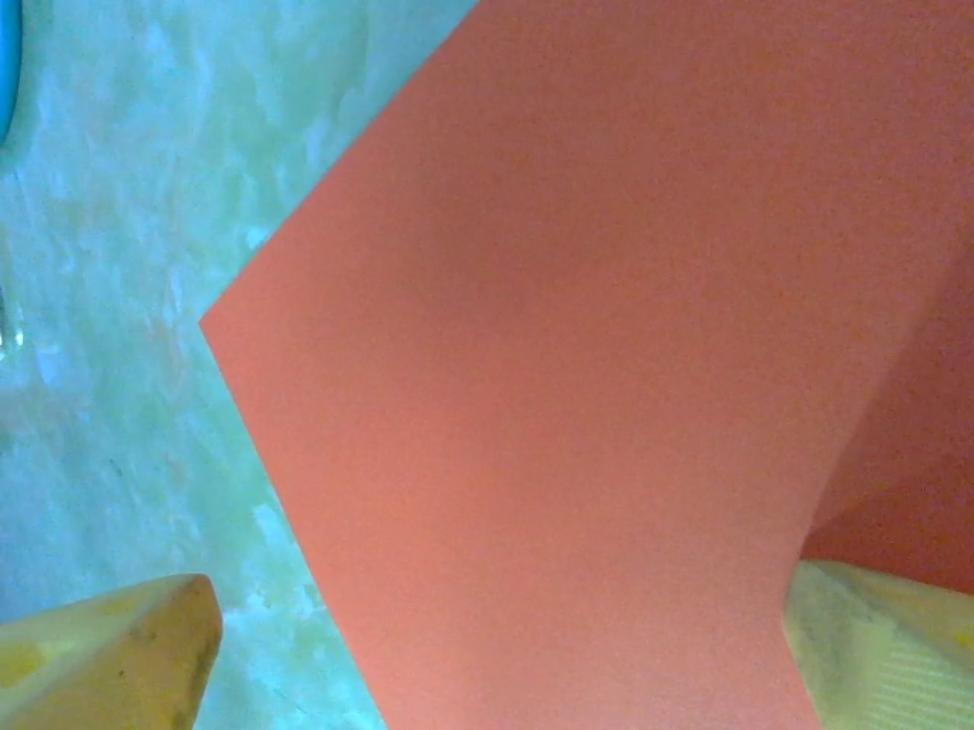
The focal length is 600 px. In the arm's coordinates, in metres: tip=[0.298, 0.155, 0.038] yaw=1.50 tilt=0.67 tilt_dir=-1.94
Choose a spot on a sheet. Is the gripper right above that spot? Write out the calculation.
Sheet: pixel (579, 380)
Spot straight below the gripper: (586, 525)
Offset right in the image ~ -0.002 m
Offset up in the image ~ 0.029 m
Image right, in the arm's axes = (cos(yaw), sin(yaw)) = (cos(1.50), sin(1.50)) = (0.071, 0.997)
Image up, in the arm's axes = (-sin(yaw), cos(yaw)) = (-0.997, 0.071)
Move = offset right * image right + offset up * image up = -0.002 * (0.071, 0.997) + 0.029 * (-0.997, 0.071) = (-0.029, 0.000) m
Goal = tip + move = (0.298, 0.155) + (-0.029, 0.000) = (0.269, 0.155) m
Distance to move = sqrt((-0.029)**2 + 0.000**2) = 0.029 m
Lined up (within 0.02 m)? 0.029 >= 0.02, so no
